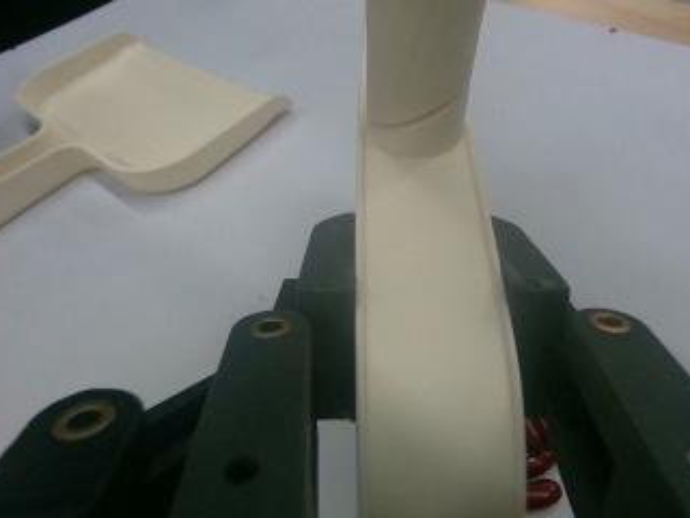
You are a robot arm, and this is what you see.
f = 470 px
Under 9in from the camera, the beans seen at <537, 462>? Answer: yep
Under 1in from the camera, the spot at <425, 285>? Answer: nope
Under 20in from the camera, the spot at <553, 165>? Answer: yep
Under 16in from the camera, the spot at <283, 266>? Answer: yep
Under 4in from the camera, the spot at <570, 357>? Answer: yep
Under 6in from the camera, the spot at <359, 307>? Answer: yep
